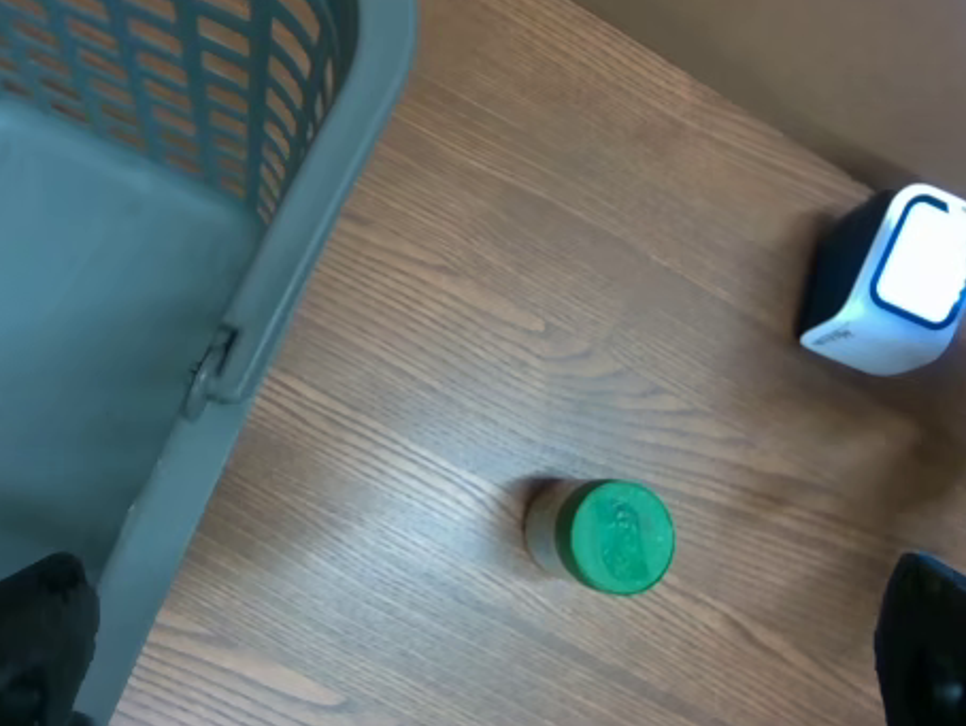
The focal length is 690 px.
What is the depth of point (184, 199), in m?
0.458
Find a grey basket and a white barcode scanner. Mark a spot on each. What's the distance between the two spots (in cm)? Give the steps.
Grey basket: at (67, 139), depth: about 44.9 cm
White barcode scanner: at (890, 286), depth: about 49.1 cm
Offset across the image: about 57.4 cm
Depth offset = 49.1 - 44.9 = 4.2 cm
Total distance = sqrt(offset across the image^2 + depth offset^2) = sqrt(57.4^2 + 4.2^2) = 57.6 cm
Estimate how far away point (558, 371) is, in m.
0.501
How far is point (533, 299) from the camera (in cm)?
50.7
